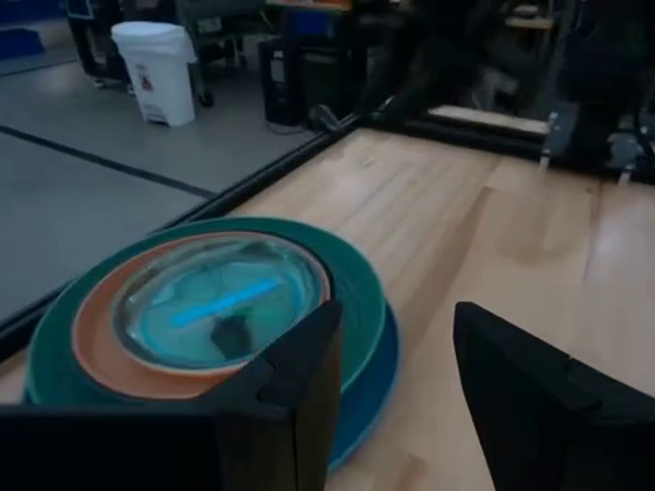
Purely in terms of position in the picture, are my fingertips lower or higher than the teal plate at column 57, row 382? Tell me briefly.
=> The fingertips are higher in the picture.
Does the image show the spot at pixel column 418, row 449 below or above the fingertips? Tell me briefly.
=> In the image, the spot at pixel column 418, row 449 is below the fingertips.
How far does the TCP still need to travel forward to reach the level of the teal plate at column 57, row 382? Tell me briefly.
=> 138 mm forward.
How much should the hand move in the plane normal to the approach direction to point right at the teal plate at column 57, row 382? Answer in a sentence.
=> Move 209 mm left and 121 mm down.
